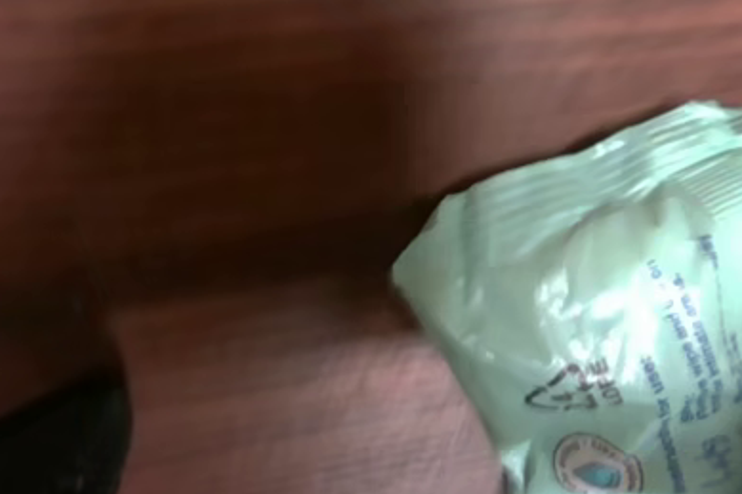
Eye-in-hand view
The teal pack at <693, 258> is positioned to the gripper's right.
